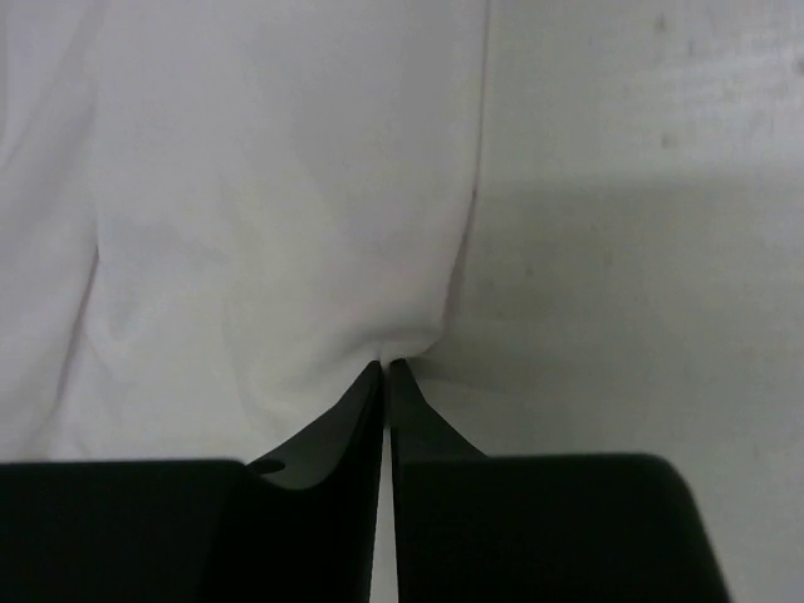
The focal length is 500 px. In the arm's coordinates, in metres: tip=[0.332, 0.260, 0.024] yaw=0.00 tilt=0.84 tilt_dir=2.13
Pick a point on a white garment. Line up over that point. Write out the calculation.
White garment: pixel (239, 175)
Going straight down, the gripper lands at: (389, 369)
Gap right in the picture ~ -0.055 m
Gap up in the picture ~ 0.059 m
Picture right, in the arm's axes = (cos(yaw), sin(yaw)) = (cos(0.00), sin(0.00)) = (1.000, 0.000)
Picture up, in the arm's axes = (-sin(yaw), cos(yaw)) = (0.000, 1.000)
Move = gap right * picture right + gap up * picture up = -0.055 * (1.000, 0.000) + 0.059 * (0.000, 1.000) = (-0.055, 0.059) m
New position = tip + move = (0.332, 0.260) + (-0.055, 0.059) = (0.277, 0.319) m
Length of the move = sqrt((-0.055)**2 + 0.059**2) = 0.081 m
Already lined up (within 0.02 m)? 0.081 >= 0.02, so no
